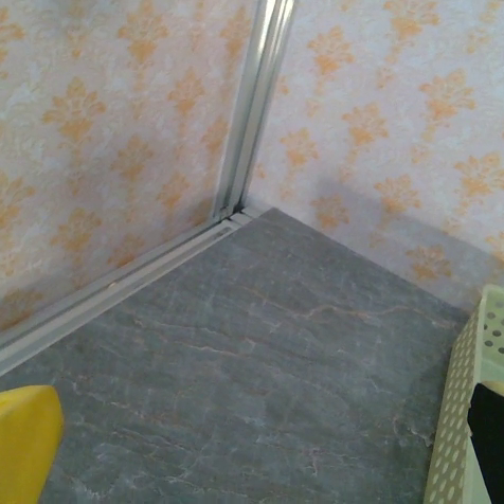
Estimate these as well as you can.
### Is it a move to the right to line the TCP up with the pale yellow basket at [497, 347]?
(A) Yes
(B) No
(A) Yes

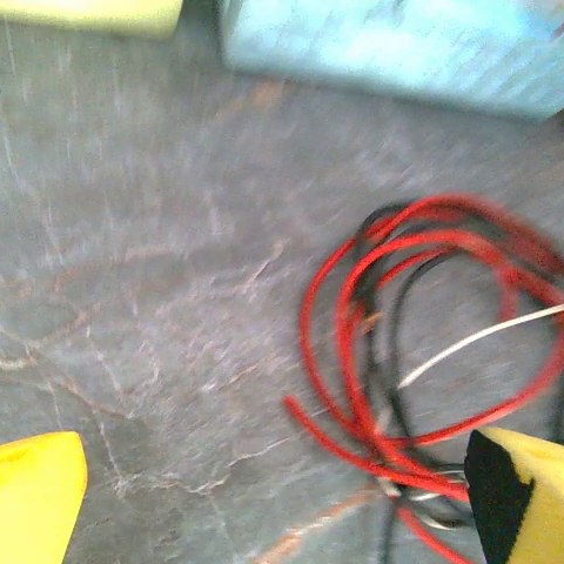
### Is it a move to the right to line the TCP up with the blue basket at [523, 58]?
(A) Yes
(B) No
(A) Yes

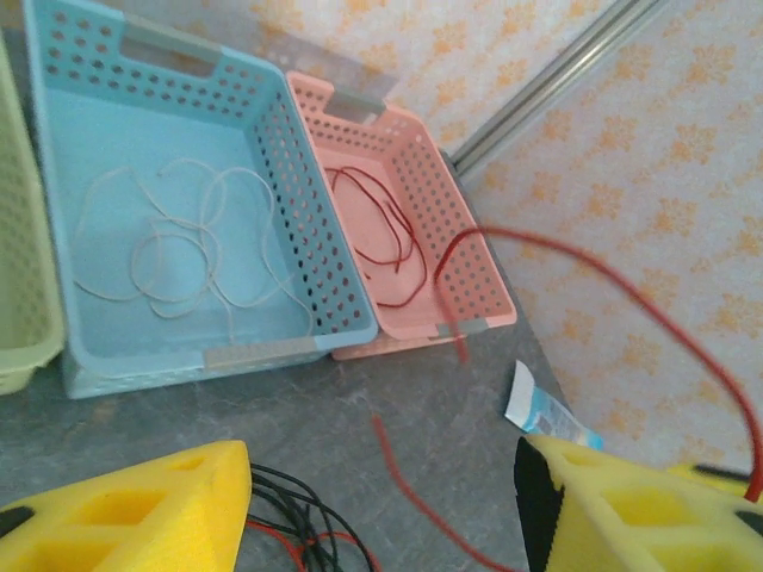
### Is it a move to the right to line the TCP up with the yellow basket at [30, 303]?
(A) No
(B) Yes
(A) No

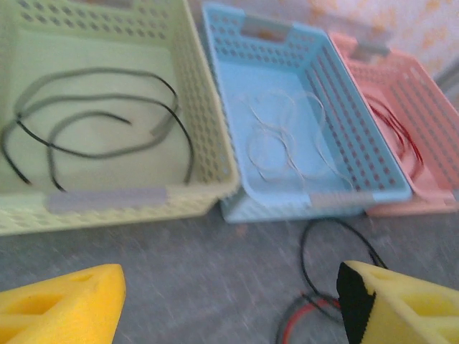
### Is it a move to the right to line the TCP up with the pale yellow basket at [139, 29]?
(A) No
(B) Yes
(A) No

